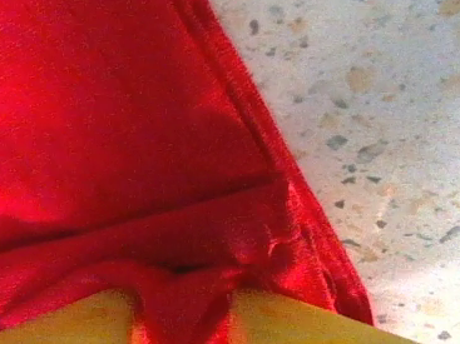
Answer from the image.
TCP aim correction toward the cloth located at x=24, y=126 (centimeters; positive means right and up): -2.8, +3.5
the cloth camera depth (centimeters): 8.6
